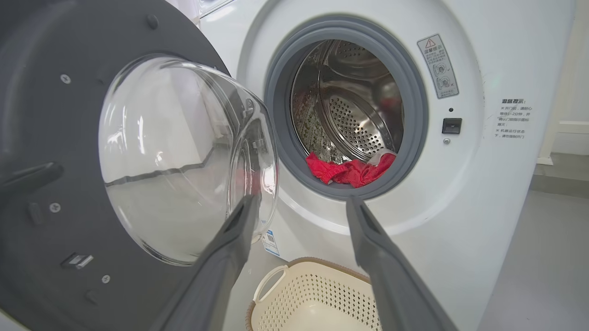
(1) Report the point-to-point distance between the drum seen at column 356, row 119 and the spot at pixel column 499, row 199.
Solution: 21.9 in.
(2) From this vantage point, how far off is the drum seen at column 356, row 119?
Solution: 31.2 in.
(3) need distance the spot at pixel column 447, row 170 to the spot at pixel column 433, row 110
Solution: 3.7 in.
